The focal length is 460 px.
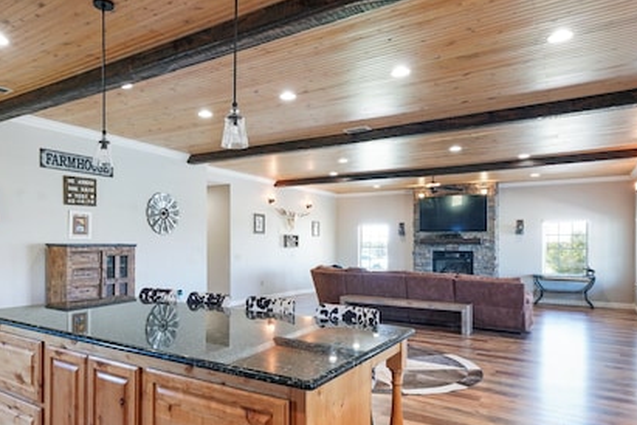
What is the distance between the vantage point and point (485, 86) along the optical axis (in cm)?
470

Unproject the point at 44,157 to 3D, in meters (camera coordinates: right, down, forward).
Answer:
(-3.32, -0.67, 5.28)

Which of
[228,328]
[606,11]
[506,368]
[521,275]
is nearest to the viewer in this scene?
[228,328]

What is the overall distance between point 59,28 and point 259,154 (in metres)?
4.22

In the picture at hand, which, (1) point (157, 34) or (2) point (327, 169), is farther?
(2) point (327, 169)

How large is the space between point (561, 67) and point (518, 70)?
1.08ft

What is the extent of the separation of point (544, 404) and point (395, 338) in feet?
8.20

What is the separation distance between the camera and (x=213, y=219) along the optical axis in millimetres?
9677

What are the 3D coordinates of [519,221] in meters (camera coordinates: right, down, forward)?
(4.50, 0.25, 11.21)

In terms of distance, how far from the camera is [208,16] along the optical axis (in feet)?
10.4

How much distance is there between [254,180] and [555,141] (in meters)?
5.58

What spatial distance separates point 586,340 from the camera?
6.54 meters

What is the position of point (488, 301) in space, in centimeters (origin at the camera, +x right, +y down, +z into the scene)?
(237, 128, 680)

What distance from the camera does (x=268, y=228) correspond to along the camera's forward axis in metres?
10.5

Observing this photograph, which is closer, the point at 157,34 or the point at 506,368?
the point at 157,34

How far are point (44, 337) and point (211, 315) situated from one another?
906mm

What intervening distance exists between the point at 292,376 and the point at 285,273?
9.62 meters

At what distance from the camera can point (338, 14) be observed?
285 centimetres

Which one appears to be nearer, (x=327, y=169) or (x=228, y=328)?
(x=228, y=328)

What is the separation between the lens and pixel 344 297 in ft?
25.6

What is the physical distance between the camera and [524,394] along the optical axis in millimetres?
4111

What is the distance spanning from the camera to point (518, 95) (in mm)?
5026

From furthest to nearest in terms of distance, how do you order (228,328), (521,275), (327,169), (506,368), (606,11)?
(521,275) > (327,169) > (506,368) > (606,11) > (228,328)
